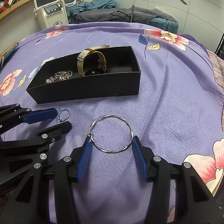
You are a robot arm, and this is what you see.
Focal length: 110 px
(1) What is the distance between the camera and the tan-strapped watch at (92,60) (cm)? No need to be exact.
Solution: 20 cm
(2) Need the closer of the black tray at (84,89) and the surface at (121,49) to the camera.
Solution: the black tray at (84,89)
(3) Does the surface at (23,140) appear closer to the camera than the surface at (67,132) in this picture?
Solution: yep
